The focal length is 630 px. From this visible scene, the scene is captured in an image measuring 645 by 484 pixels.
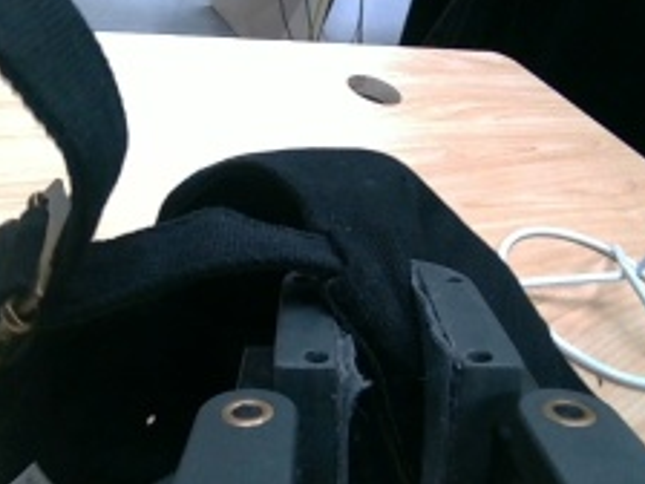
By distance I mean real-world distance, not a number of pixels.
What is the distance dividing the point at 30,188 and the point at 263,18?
4.944 ft

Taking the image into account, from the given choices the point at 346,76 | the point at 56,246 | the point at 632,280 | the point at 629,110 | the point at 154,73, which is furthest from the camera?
the point at 629,110

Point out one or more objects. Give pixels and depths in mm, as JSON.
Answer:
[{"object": "buckled back strap", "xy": [7, 306], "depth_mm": 83}]

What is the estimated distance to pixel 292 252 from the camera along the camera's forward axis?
94 mm

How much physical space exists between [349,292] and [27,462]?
0.288 ft

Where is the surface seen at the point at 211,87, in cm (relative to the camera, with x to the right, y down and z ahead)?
(-8.1, -11.1, 45.8)

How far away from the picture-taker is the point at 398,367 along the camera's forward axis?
92mm

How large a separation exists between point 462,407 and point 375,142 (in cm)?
40.1

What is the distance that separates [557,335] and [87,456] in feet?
0.925

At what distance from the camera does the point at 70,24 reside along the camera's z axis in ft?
0.220

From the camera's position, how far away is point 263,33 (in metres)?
1.732

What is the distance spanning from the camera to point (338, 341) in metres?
0.089

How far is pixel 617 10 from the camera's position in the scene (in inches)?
45.17

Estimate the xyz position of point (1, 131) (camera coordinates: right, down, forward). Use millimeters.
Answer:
(-181, -62, 350)

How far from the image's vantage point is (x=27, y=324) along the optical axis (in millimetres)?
84

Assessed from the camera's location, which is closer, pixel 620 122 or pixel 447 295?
pixel 447 295

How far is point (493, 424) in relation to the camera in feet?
0.255
